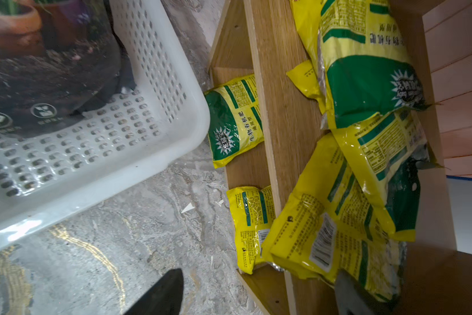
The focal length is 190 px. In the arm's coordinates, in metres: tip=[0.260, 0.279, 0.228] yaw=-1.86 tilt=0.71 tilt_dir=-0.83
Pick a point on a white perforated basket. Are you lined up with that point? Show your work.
White perforated basket: at (61, 171)
Spot straight below the gripper: (203, 223)
Error right in the image ≈ -0.169 m
Error up in the image ≈ 0.063 m
Image right, in the arm's axes = (cos(yaw), sin(yaw)) = (cos(-1.86), sin(-1.86)) = (-0.285, -0.958)
Image up, in the arm's axes = (-sin(yaw), cos(yaw)) = (0.958, -0.285)
Move = error right · image right + error up · image up = -0.169 · (-0.285, -0.958) + 0.063 · (0.958, -0.285) = (0.109, 0.144) m
New position = tip + move = (0.260, 0.279) + (0.109, 0.144) = (0.369, 0.423) m
Length of the move = √(0.109² + 0.144²) = 0.181 m
Lined up (within 0.02 m)? 0.181 ≥ 0.02, so no
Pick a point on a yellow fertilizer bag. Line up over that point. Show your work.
Yellow fertilizer bag: at (251, 203)
Spot straight below the gripper: (203, 223)
Error right in the image ≈ 0.063 m
Error up in the image ≈ 0.028 m
Image right, in the arm's axes = (cos(yaw), sin(yaw)) = (cos(-1.86), sin(-1.86)) = (-0.285, -0.958)
Image up, in the arm's axes = (-sin(yaw), cos(yaw)) = (0.958, -0.285)
Move = error right · image right + error up · image up = 0.063 · (-0.285, -0.958) + 0.028 · (0.958, -0.285) = (0.009, -0.068) m
New position = tip + move = (0.260, 0.279) + (0.009, -0.068) = (0.269, 0.211) m
Length of the move = √(0.009² + (-0.068)²) = 0.069 m
Lined up before moving (within 0.02 m)? 0.069 ≥ 0.02, so no
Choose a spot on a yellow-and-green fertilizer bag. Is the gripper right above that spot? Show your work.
Yellow-and-green fertilizer bag: at (236, 135)
Spot straight below the gripper: (203, 223)
Error right in the image ≈ 0.034 m
Error up in the image ≈ 0.119 m
Image right, in the arm's axes = (cos(yaw), sin(yaw)) = (cos(-1.86), sin(-1.86)) = (-0.285, -0.958)
Image up, in the arm's axes = (-sin(yaw), cos(yaw)) = (0.958, -0.285)
Move = error right · image right + error up · image up = 0.034 · (-0.285, -0.958) + 0.119 · (0.958, -0.285) = (0.104, -0.066) m
New position = tip + move = (0.260, 0.279) + (0.104, -0.066) = (0.364, 0.213) m
Length of the move = √(0.104² + (-0.066)²) = 0.123 m
Lined up (within 0.02 m)? 0.123 ≥ 0.02, so no
